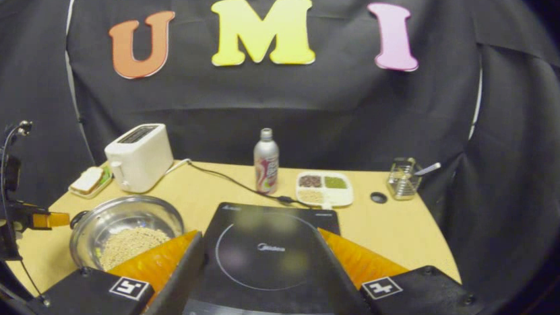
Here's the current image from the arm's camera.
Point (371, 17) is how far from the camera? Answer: 54.8 cm
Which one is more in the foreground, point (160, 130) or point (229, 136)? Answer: Point (160, 130)
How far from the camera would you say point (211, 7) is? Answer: 56.6 cm
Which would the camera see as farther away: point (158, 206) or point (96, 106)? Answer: Point (96, 106)
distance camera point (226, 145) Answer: 79.4 cm
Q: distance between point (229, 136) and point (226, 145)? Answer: 4.3 cm
